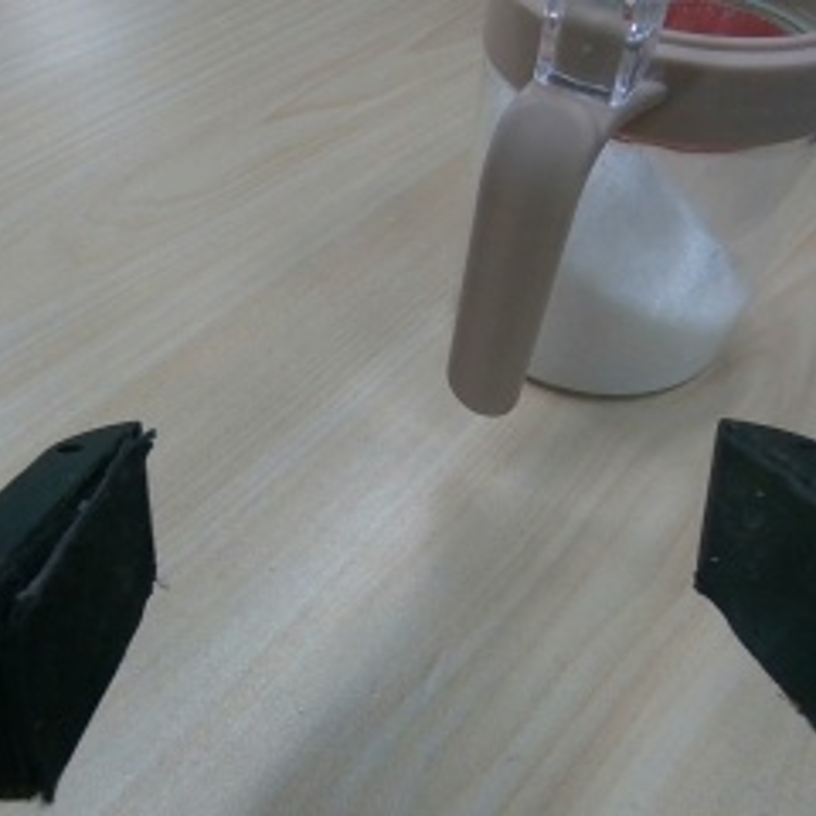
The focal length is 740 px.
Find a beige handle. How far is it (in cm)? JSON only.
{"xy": [559, 127], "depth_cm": 12.3}
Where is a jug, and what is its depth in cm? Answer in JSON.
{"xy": [657, 93], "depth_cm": 13.1}
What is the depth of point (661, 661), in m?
0.16
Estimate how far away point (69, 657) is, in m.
0.07
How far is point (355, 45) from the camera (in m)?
0.33
